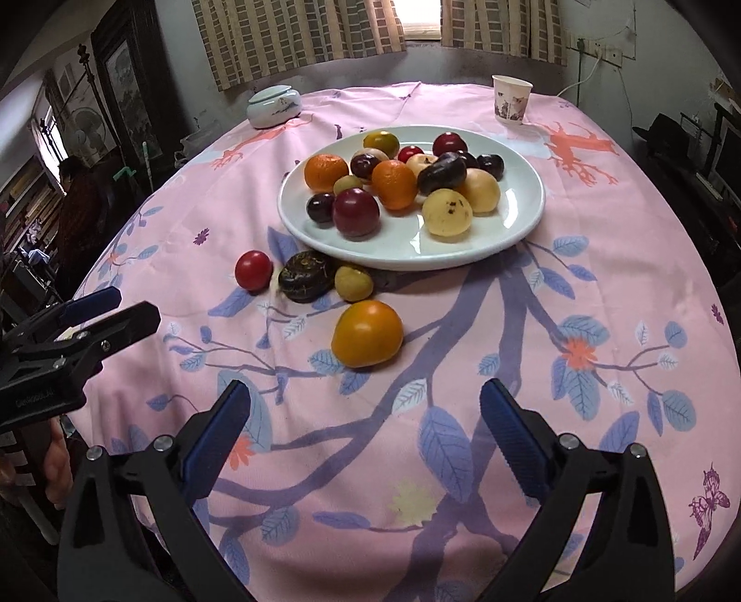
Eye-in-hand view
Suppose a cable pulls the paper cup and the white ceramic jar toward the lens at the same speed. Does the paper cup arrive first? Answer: yes
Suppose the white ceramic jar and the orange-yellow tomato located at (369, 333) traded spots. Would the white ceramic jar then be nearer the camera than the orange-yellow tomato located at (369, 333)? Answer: yes
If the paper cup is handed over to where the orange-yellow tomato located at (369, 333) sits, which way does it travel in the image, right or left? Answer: left
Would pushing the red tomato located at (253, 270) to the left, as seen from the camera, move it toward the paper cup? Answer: no
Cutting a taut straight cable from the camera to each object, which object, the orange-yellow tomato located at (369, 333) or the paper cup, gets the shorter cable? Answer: the orange-yellow tomato
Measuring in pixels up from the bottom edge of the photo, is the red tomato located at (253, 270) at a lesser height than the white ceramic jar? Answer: yes
